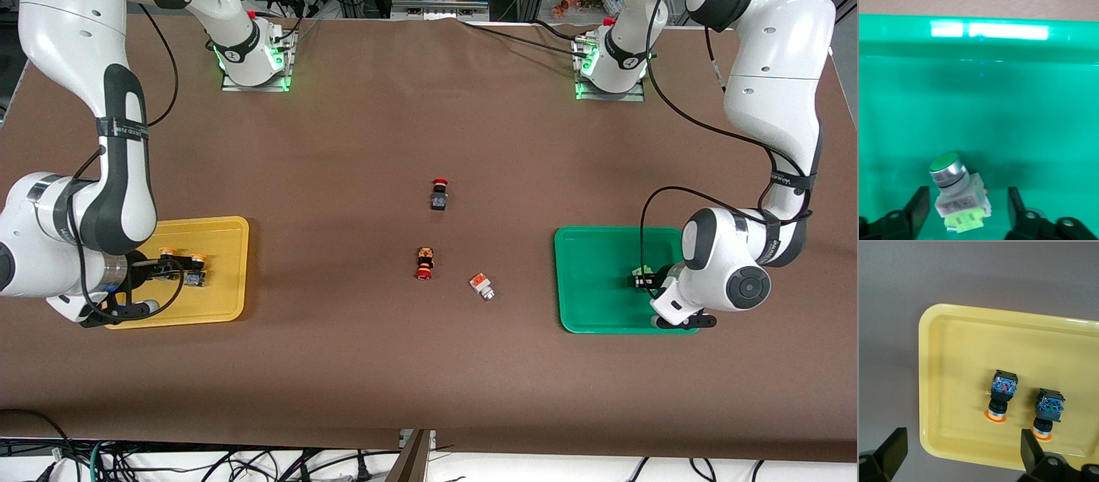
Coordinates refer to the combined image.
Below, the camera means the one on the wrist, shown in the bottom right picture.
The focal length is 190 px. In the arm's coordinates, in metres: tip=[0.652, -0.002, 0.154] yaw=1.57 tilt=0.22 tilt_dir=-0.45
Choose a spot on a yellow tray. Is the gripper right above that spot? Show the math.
Yellow tray: at (967, 336)
Where the gripper would land: (980, 370)
Offset right in the picture: about -0.019 m
Offset up in the picture: about 0.055 m
Picture right, in the arm's axes = (cos(yaw), sin(yaw)) = (cos(1.57), sin(1.57)) = (0.001, 1.000)
Picture up, in the arm's axes = (-sin(yaw), cos(yaw)) = (-1.000, 0.001)
Move = offset right * picture right + offset up * picture up = -0.019 * (0.001, 1.000) + 0.055 * (-1.000, 0.001) = (-0.055, -0.019) m
Goal = tip + move = (0.652, -0.002) + (-0.055, -0.019) = (0.597, -0.021) m
Distance to move = sqrt((-0.055)^2 + (-0.019)^2) = 0.058 m
Lined up (within 0.02 m)? 0.058 >= 0.02, so no
